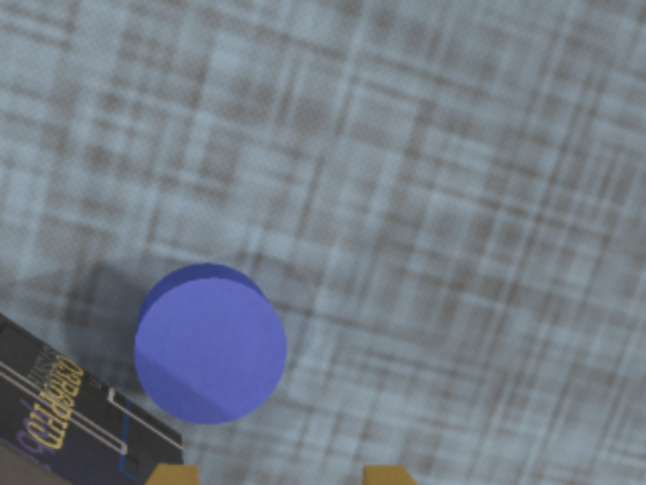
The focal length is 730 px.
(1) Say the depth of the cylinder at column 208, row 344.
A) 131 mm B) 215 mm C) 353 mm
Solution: B
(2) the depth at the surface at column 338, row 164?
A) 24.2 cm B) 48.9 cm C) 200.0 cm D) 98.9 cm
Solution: A
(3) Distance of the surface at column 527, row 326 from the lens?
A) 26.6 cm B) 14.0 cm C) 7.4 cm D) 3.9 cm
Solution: A
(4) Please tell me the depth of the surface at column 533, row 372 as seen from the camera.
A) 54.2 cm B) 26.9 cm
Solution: B
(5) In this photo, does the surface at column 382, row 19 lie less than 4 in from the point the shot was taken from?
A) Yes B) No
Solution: B
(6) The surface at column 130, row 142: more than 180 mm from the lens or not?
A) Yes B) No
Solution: A
